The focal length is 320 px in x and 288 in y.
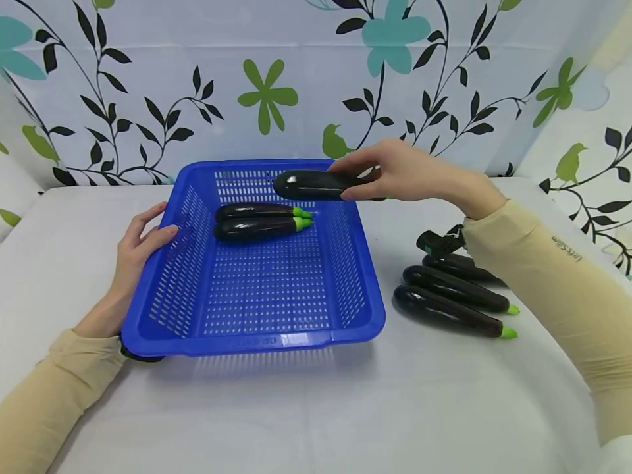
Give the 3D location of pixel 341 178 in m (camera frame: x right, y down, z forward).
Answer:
(0.034, -0.087, 0.424)

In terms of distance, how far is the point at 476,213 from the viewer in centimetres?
31.8

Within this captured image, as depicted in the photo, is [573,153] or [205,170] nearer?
[205,170]

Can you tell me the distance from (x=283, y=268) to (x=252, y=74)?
353mm

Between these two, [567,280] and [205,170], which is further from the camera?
[205,170]

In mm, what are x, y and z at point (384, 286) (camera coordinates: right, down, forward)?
(102, 82, 473)

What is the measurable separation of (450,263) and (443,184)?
8.52 inches

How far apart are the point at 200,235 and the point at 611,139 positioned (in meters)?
0.705

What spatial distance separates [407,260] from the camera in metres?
0.517

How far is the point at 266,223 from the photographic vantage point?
53.6cm

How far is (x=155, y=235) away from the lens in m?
0.384

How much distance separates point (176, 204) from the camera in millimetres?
448

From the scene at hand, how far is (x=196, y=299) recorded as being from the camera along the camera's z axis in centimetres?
43.6

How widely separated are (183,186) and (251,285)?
0.194 metres

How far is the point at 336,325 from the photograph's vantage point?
425 mm

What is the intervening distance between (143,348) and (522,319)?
18.56 inches

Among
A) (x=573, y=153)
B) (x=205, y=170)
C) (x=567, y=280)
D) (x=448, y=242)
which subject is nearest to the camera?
(x=567, y=280)

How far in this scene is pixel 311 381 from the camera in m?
0.382

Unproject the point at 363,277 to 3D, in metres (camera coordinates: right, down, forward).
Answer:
(0.055, 0.052, 0.368)

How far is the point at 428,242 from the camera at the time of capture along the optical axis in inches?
14.63

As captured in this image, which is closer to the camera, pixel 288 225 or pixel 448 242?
pixel 448 242

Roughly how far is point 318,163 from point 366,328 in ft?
1.065

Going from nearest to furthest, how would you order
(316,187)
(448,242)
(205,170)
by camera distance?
(448,242)
(316,187)
(205,170)
